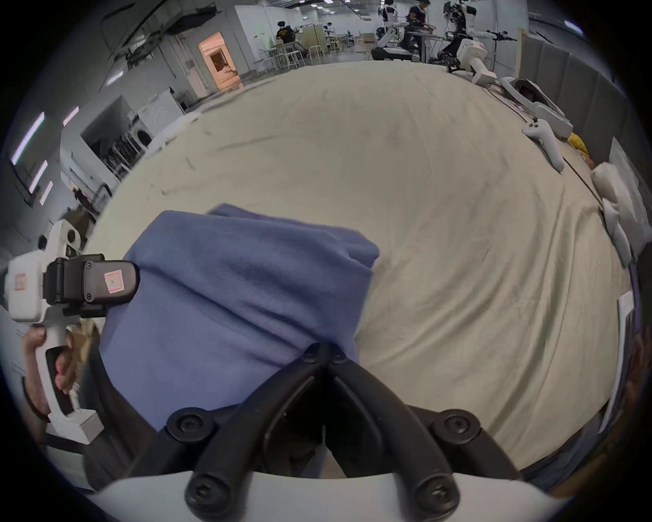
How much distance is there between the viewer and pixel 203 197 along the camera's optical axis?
0.203m

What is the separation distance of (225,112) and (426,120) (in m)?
0.525

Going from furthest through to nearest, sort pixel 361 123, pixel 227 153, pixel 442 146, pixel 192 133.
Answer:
1. pixel 192 133
2. pixel 227 153
3. pixel 361 123
4. pixel 442 146

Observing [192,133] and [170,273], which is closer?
[170,273]

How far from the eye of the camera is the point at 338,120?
0.222 meters

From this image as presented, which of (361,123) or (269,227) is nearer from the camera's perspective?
(269,227)

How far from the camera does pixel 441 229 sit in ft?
0.420

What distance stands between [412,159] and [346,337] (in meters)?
0.178

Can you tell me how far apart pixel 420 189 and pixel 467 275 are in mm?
82

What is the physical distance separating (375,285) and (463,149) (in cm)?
19.8

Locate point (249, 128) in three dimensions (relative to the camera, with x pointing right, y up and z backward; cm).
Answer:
(-13.5, 23.3, -27.1)

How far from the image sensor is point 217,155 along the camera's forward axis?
0.251 metres

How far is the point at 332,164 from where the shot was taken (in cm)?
17.8

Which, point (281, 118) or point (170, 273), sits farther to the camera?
point (281, 118)

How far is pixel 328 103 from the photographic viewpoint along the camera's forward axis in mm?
260

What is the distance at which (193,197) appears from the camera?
211 millimetres

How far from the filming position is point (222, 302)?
162 mm

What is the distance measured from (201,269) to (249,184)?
10.5 cm

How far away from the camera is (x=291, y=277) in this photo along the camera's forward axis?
0.157 meters

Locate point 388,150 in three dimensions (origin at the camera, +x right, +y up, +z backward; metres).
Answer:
(0.067, 0.117, -0.176)

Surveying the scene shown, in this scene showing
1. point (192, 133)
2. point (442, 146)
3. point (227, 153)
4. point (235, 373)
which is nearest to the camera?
point (235, 373)

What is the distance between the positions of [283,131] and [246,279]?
21.9 cm

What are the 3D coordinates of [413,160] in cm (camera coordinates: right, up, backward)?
(8.8, 10.1, -16.4)
